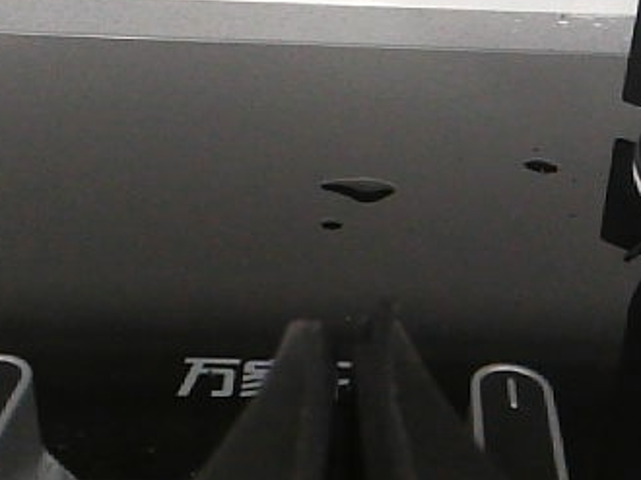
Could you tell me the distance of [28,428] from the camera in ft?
0.61

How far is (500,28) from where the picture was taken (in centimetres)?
53.2

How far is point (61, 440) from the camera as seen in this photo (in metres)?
0.23

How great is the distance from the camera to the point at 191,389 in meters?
0.25

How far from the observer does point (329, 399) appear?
96mm

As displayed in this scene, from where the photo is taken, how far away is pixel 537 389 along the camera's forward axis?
18.3 cm

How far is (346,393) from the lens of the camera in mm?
107

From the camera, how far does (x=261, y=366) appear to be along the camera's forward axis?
25.9cm

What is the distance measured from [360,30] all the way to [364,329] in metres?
0.29

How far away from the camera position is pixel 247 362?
0.26 m

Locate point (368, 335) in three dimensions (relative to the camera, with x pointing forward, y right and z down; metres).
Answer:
(0.110, 0.005, 0.011)

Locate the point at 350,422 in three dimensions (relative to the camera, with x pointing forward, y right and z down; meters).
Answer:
(0.108, 0.003, 0.020)

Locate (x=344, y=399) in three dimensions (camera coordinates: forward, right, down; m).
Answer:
(0.107, 0.003, 0.017)
